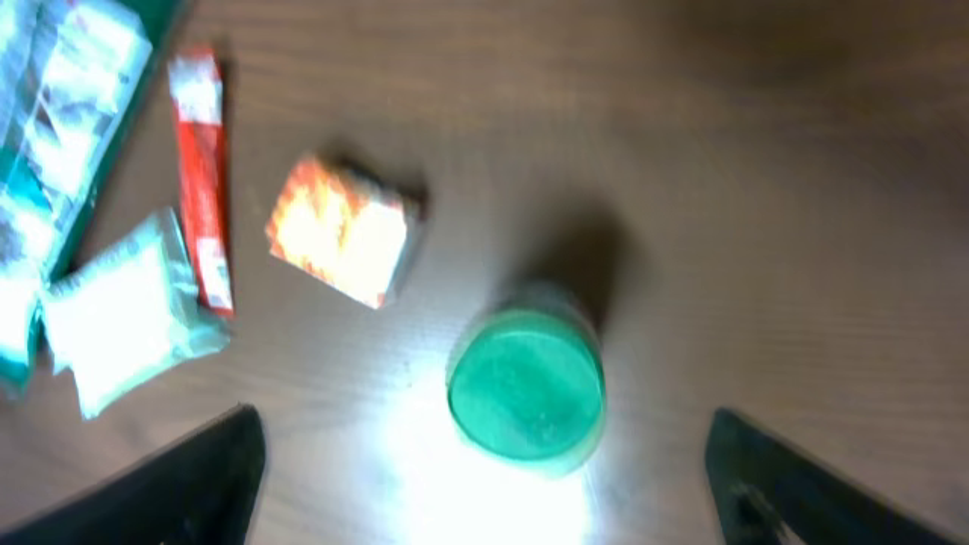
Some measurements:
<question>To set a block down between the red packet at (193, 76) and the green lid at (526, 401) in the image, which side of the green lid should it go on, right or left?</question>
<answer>left</answer>
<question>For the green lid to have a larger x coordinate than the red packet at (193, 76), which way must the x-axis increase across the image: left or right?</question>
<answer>right</answer>
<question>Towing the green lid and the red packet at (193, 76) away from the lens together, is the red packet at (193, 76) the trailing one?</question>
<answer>no</answer>
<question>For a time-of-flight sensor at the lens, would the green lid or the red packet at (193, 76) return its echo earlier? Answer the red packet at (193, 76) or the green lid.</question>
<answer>the green lid</answer>
